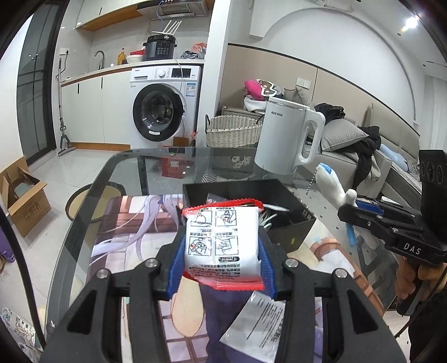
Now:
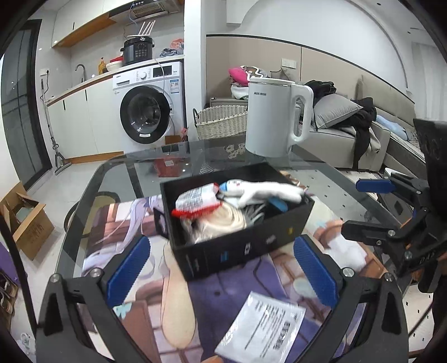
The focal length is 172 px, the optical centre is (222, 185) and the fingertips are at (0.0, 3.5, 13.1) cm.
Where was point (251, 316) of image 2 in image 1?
[253, 311]
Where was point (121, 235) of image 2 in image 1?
[134, 227]
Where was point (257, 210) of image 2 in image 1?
[265, 220]
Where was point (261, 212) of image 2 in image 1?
[269, 223]
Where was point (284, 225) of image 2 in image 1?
[288, 236]
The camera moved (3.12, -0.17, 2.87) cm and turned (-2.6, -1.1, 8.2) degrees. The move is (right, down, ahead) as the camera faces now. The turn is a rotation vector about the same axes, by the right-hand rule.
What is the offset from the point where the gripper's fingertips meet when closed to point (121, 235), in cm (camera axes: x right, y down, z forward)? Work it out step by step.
Same point in image 1: (134, 227)
Lens distortion: too large to triangulate
Depth by eye: about 23.9 cm
Right of the camera: about -16.6 cm
Down from the camera: about 8.2 cm
From the fingertips = (right, down, depth) - fingertips = (-16.6, 8.2, 23.9) - (0.0, 3.5, 13.1) = (-16.6, 4.7, 10.8) cm
Would closing now pinch that exact spot? no
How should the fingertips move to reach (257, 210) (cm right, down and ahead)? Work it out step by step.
Same point in image 1: (265, 220)
Lens distortion: too large to triangulate
Depth by eye: about 23.0 cm
Right of the camera = (x - centre x) * depth / focal length = (257 - 222) * 23.0 / 172 = 4.7 cm
Down from the camera = (y - centre y) * depth / focal length = (210 - 185) * 23.0 / 172 = 3.3 cm
From the fingertips = (right, down, depth) - fingertips = (4.7, 3.3, 23.0) - (0.0, 3.5, 13.1) = (4.7, -0.2, 9.9) cm
Would closing now pinch that exact spot? no
